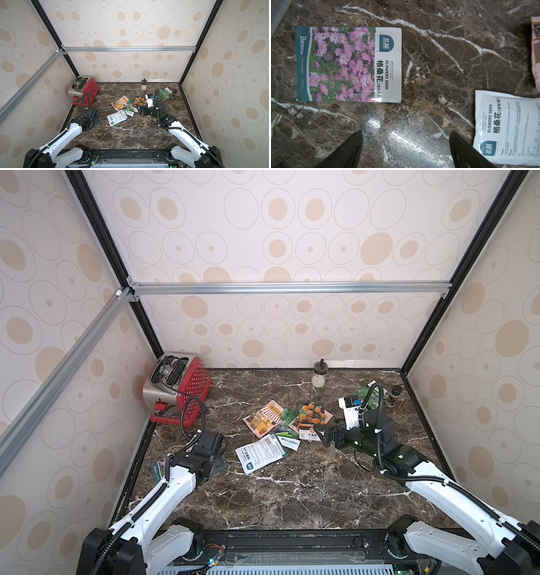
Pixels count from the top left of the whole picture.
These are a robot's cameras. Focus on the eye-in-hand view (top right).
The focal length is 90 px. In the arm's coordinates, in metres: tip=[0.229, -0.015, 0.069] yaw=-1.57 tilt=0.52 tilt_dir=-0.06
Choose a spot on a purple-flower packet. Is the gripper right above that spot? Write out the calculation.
Purple-flower packet: pixel (348, 64)
Going straight down, the gripper lands at: (403, 118)
Offset right in the picture ≈ -0.091 m
Offset up in the picture ≈ 0.084 m
Picture right, in the arm's axes = (cos(yaw), sin(yaw)) = (cos(-1.57), sin(-1.57)) = (0.001, -1.000)
Picture up, in the arm's axes = (-sin(yaw), cos(yaw)) = (1.000, 0.001)
Move = offset right · picture right + offset up · picture up = -0.091 · (0.001, -1.000) + 0.084 · (1.000, 0.001) = (0.084, 0.091) m
Target = tip + move = (0.229, -0.015) + (0.084, 0.091) = (0.313, 0.076) m
Distance to move = √(0.084² + 0.091²) = 0.124 m
Lined up (within 0.02 m)? 0.124 ≥ 0.02, so no
